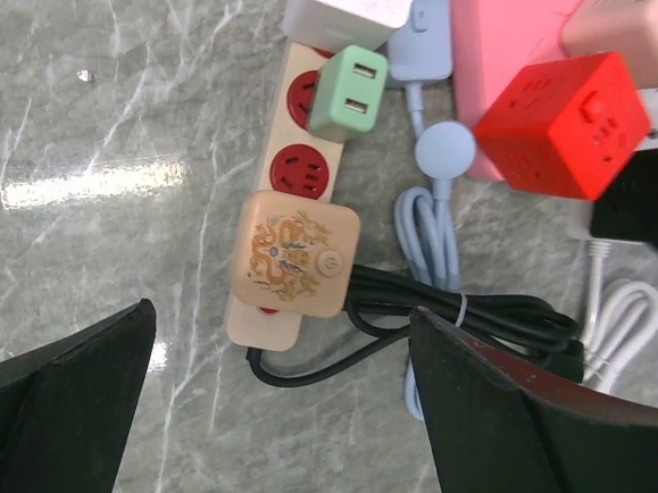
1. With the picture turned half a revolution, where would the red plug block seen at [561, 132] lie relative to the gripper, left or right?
Left
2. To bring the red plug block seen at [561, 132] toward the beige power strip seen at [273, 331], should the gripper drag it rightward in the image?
No
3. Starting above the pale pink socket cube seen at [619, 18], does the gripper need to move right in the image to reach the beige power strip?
No
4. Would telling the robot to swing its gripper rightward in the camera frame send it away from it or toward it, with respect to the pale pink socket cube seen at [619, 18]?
Toward it
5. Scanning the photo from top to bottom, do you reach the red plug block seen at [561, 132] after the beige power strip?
No
